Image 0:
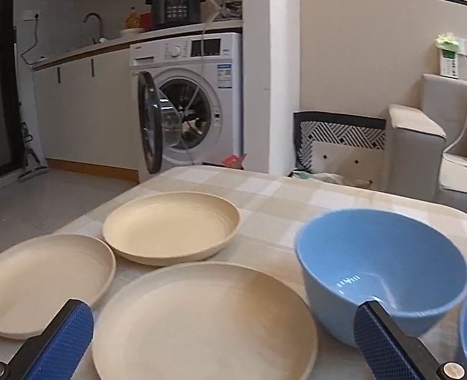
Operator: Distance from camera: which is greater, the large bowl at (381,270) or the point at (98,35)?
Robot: The point at (98,35).
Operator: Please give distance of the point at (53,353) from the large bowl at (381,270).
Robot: 0.328 metres.
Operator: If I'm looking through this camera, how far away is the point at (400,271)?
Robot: 0.302 metres.
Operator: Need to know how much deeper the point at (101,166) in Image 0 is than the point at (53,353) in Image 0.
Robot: 1.966 metres.
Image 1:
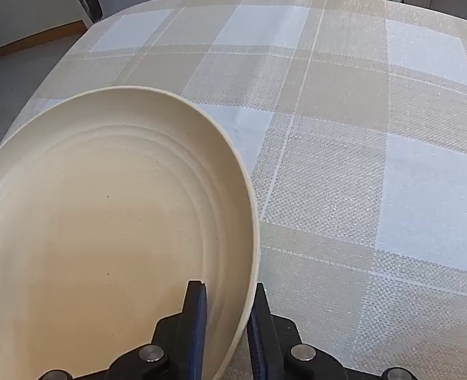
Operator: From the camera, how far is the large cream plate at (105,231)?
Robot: 0.157 metres.
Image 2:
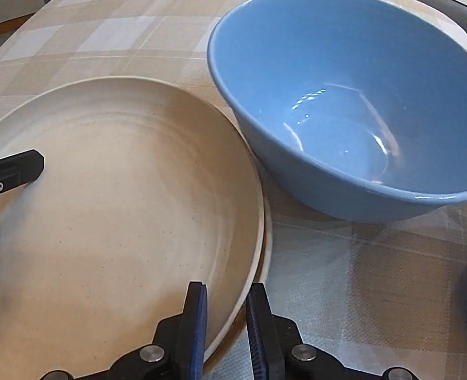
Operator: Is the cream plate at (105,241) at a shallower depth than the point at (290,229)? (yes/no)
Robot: Yes.
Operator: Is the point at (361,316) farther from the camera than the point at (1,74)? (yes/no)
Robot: No.
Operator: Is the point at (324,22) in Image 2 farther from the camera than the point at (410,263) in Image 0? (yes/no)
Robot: No.
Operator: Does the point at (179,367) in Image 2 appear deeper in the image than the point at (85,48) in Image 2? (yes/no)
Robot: No.
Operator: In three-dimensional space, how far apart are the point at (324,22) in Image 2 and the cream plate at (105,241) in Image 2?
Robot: 0.197 metres.
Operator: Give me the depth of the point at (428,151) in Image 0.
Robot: 0.889 metres.
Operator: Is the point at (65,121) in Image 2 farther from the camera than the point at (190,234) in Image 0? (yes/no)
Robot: No.
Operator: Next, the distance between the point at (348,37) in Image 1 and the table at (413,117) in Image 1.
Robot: 0.097 metres.
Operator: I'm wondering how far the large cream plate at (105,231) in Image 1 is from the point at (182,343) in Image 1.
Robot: 0.096 metres.
